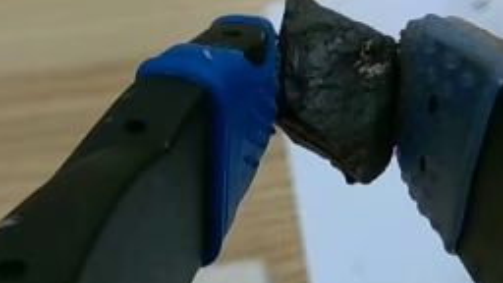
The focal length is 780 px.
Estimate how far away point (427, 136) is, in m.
0.135
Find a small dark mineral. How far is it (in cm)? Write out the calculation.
Pixel: (336, 63)
Edges: (335, 165), (339, 14)
Span in pixels = √((339 − 335)² + (165 − 14)²) = 151 px
Real span ≈ 2.9 cm
Depth = focal length × real span / span in pixels = 780 × 2.9 / 151 = 15.0 cm
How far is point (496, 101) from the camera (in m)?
0.115
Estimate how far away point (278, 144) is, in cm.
23.1
